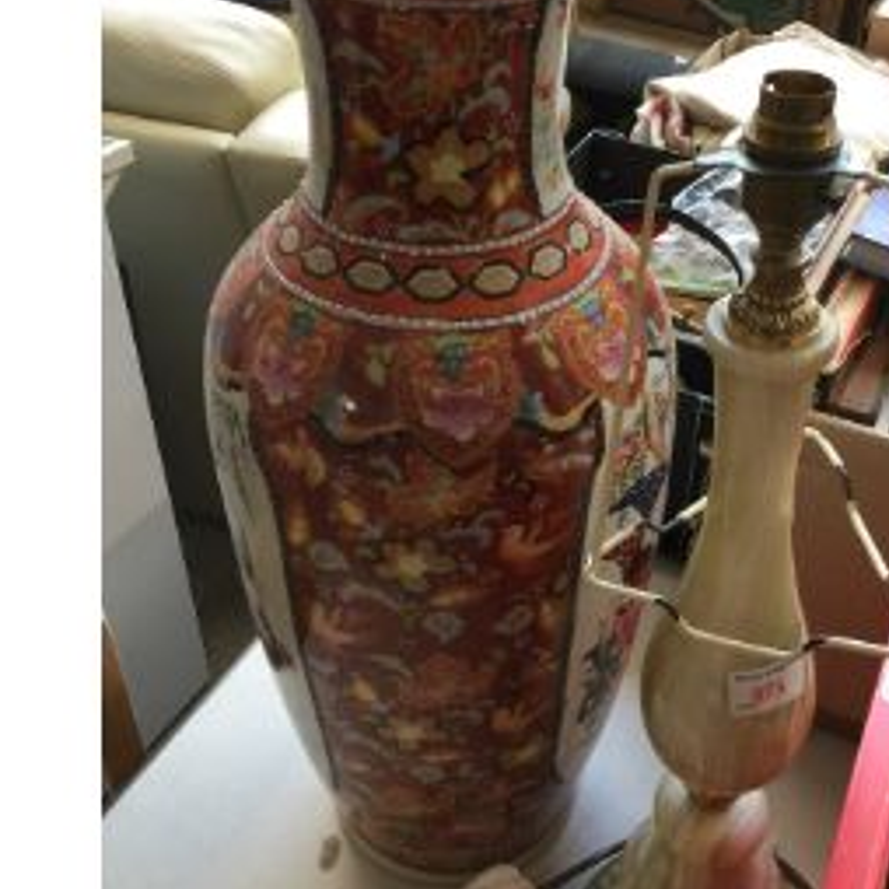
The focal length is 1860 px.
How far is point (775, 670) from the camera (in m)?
0.997
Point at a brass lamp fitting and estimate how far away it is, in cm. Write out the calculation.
Location: (785, 201)
Edge pixels: (771, 344), (799, 71)
Size in the image = sqrt((799 - 771)^2 + (344 - 71)^2) = 274 px
Physical size ≈ 13.3 cm
Depth = focal length * physical size / size in the image = 1860 * 13.3 / 274 = 90.3 cm
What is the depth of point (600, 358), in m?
1.042
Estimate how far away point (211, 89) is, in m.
1.722
